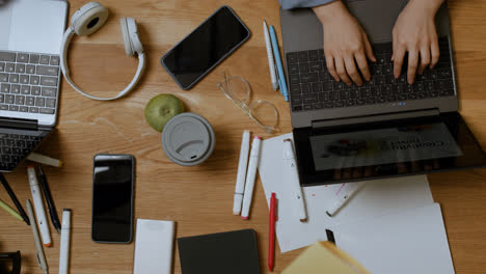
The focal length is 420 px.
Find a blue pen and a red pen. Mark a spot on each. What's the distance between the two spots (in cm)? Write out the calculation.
Blue pen: pixel (278, 63), depth ≈ 75.2 cm
Red pen: pixel (272, 233), depth ≈ 72.6 cm
Difference in the image plane ≈ 29.4 cm
Depth difference = 75.2 - 72.6 = 2.6 cm
Distance = √(difference in the image plane² + depth difference²) = √(29.4² + 2.6²) = 29.5 cm
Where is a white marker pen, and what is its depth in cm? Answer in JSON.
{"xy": [294, 181], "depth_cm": 73.4}
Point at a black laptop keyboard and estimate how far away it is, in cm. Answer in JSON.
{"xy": [372, 91], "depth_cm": 72.0}
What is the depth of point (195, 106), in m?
0.759
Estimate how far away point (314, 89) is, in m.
0.724
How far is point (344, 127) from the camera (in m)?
0.708
